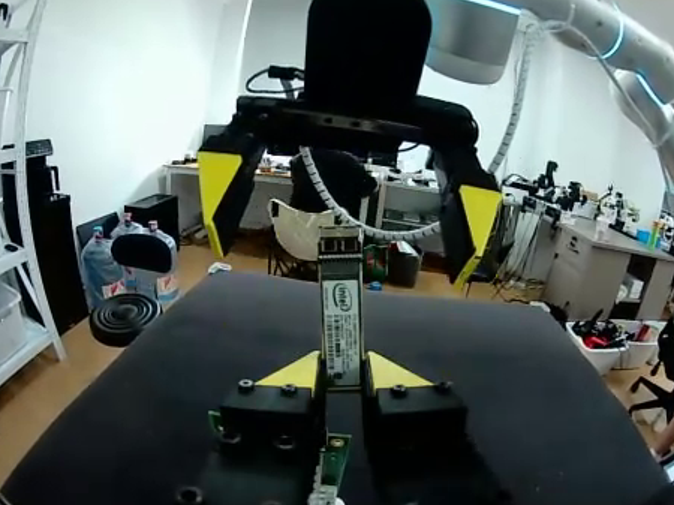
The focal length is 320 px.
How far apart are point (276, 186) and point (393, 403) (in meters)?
3.075

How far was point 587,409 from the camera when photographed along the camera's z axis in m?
0.280

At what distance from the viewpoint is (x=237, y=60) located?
8.788 ft

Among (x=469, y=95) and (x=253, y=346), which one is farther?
(x=469, y=95)

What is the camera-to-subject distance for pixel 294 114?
0.160m

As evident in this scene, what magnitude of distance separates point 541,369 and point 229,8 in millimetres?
3771

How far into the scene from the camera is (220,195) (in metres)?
0.107

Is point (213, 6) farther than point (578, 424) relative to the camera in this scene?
Yes

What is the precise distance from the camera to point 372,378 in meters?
0.095

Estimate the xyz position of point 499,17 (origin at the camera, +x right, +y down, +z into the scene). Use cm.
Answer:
(15.1, -21.6, 20.2)

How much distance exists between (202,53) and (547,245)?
11.793 feet

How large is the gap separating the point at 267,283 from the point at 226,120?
2.898 meters

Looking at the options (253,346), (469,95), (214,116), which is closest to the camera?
(253,346)

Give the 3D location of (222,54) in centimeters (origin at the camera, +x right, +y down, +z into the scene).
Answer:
(-121.6, -205.0, 266.9)

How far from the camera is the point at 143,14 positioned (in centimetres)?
156.8

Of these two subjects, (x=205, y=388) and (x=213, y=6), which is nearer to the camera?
(x=205, y=388)

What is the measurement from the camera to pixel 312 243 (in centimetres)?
177.3

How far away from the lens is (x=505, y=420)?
0.291 meters

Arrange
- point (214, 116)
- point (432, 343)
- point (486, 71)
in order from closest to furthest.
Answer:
point (486, 71) < point (432, 343) < point (214, 116)

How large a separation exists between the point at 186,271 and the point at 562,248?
266.2cm

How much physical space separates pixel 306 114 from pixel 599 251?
1933mm

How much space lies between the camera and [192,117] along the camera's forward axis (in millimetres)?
2661

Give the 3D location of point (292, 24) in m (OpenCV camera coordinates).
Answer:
(-0.449, -2.231, 2.493)
